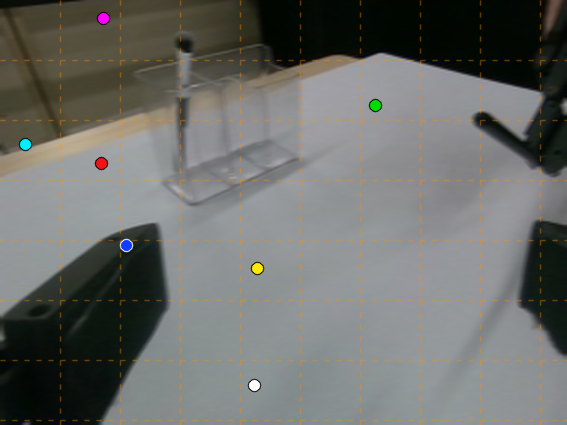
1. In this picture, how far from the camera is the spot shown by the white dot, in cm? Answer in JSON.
{"result_cm": 20.6}
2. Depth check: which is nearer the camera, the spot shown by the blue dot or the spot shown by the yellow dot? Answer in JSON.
{"result": "spot shown by the blue dot"}
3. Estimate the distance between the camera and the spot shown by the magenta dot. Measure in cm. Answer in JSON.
{"result_cm": 138.1}
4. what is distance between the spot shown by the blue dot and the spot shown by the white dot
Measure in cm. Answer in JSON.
{"result_cm": 15.8}
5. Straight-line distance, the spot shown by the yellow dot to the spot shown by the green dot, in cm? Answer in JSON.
{"result_cm": 32.3}
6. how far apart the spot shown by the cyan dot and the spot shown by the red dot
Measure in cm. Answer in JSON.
{"result_cm": 121.3}
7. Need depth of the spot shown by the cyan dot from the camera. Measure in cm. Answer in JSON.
{"result_cm": 136.5}
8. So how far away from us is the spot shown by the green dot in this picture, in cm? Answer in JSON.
{"result_cm": 50.2}
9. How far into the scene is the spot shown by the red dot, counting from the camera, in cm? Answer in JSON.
{"result_cm": 39.4}
